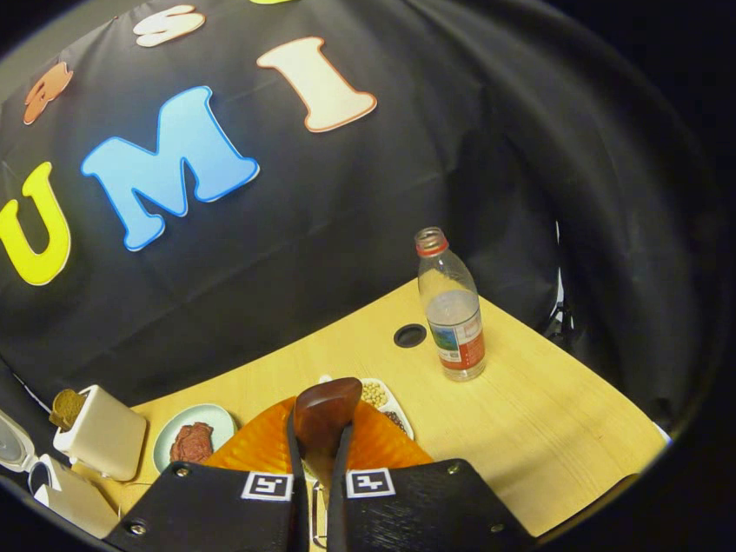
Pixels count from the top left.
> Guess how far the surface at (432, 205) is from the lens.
about 0.610 metres
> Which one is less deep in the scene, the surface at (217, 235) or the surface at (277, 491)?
the surface at (277, 491)
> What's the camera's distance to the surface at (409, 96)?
about 0.524 metres
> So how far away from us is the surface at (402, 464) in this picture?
about 0.078 metres
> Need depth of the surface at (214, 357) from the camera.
about 0.579 metres
